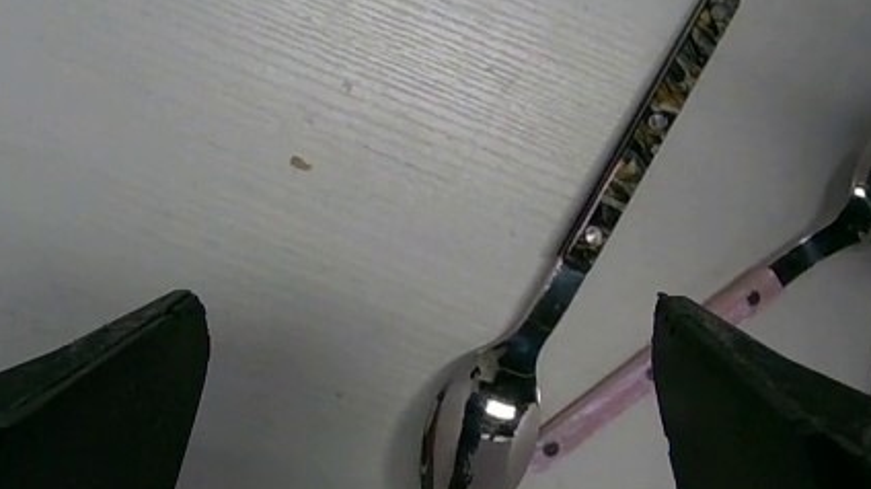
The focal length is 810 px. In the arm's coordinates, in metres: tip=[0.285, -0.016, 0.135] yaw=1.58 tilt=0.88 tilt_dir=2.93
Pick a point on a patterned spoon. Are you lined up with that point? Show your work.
Patterned spoon: at (604, 237)
Where the gripper would land, going straight down: (347, 257)
Error right in the picture ≈ 0.088 m
Error up in the picture ≈ 0.006 m
Picture right, in the arm's axes = (cos(yaw), sin(yaw)) = (cos(1.58), sin(1.58)) = (-0.009, 1.000)
Picture up, in the arm's axes = (-sin(yaw), cos(yaw)) = (-1.000, -0.009)
Move = error right * picture right + error up * picture up = 0.088 * (-0.009, 1.000) + 0.006 * (-1.000, -0.009) = (-0.007, 0.088) m
Target = tip + move = (0.285, -0.016) + (-0.007, 0.088) = (0.278, 0.072) m
Distance to move = sqrt((-0.007)^2 + 0.088^2) = 0.088 m
Lined up (within 0.02 m)? 0.088 >= 0.02, so no
